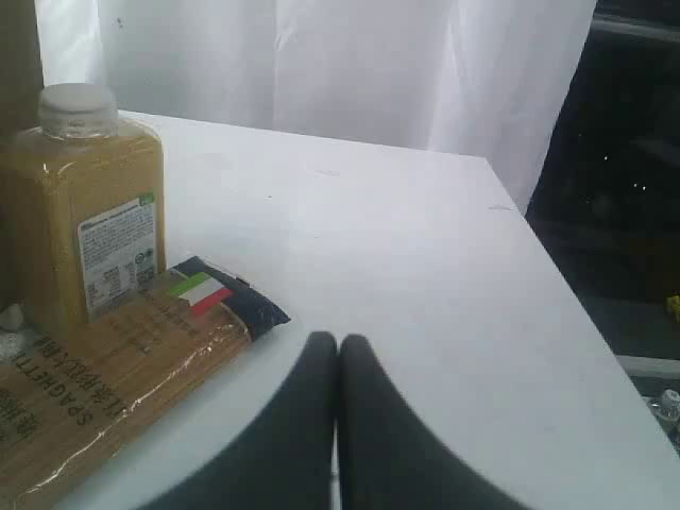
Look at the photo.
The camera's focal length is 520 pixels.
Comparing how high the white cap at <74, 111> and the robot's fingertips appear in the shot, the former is higher.
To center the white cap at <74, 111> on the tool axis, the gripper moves 14.6 centimeters to the left and 3.2 centimeters up.
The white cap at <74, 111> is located 25.2 centimeters from the end effector's fingertips.
